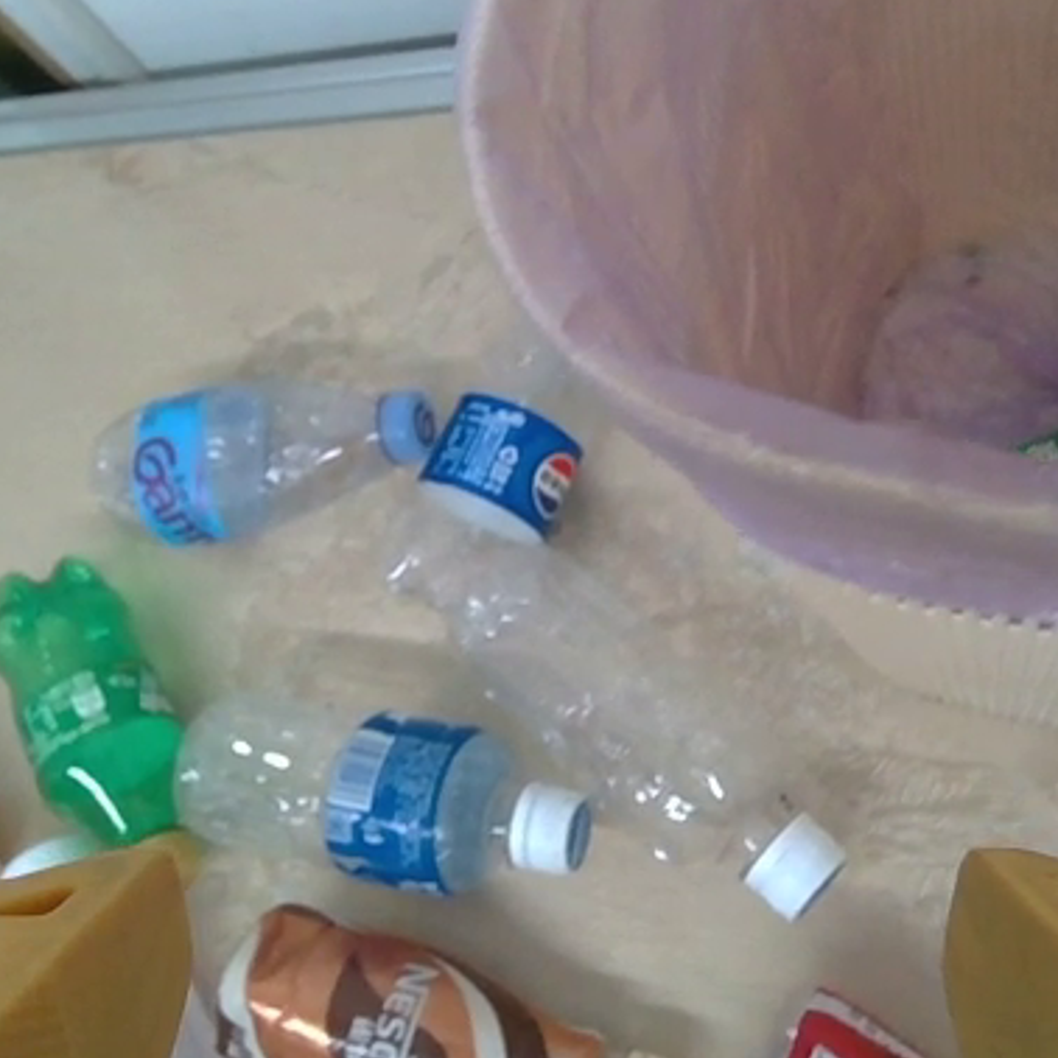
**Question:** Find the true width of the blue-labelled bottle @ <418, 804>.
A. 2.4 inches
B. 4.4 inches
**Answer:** A

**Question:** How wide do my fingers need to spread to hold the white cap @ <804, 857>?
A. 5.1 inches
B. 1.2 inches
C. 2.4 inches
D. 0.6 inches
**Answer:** B

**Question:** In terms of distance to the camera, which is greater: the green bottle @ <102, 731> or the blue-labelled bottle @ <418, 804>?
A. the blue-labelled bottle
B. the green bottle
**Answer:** B

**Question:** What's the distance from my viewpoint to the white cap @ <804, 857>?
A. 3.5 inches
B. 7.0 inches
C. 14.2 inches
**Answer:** C

